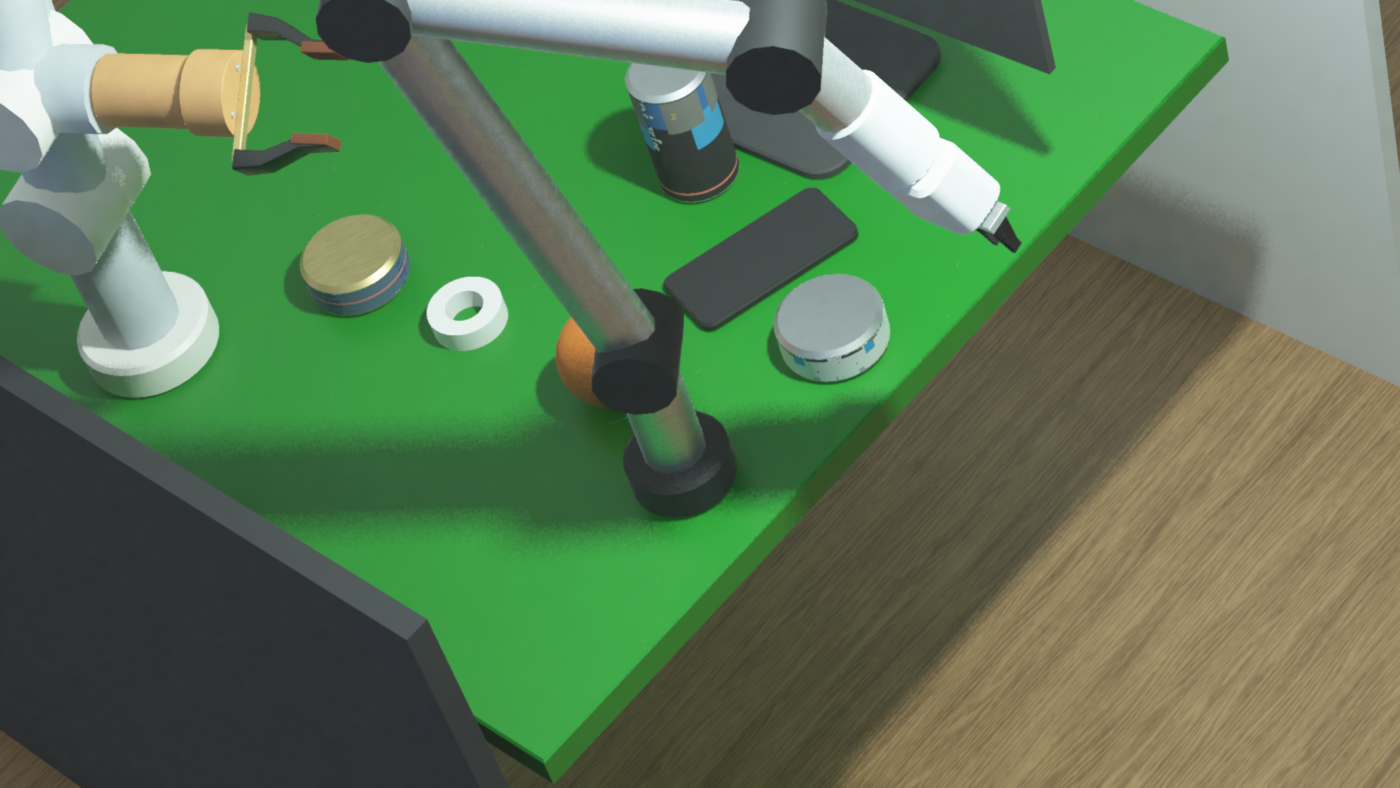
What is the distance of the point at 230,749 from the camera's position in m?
2.855

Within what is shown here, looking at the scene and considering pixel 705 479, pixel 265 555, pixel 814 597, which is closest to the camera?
pixel 265 555

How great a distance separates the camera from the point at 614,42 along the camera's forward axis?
225.3 centimetres

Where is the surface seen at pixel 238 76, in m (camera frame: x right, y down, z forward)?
(-0.329, -0.226, 2.512)

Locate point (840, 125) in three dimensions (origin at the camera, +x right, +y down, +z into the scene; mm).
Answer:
(91, -174, 2291)

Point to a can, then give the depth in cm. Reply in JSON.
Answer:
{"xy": [355, 265], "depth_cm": 281.9}

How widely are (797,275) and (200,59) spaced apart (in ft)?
1.683

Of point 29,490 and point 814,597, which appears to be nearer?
point 29,490

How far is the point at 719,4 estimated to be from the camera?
2254mm

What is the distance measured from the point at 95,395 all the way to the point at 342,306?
214 millimetres

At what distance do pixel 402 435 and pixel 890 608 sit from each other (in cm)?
70.9

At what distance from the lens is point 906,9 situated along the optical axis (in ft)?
8.847

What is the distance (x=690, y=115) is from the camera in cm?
275.1

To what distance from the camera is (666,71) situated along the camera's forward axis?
275.2 centimetres

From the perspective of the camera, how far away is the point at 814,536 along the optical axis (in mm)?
3367

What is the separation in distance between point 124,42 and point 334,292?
17.44 inches

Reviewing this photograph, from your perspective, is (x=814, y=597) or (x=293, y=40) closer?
(x=293, y=40)

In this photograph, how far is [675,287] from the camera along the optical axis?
9.051 ft
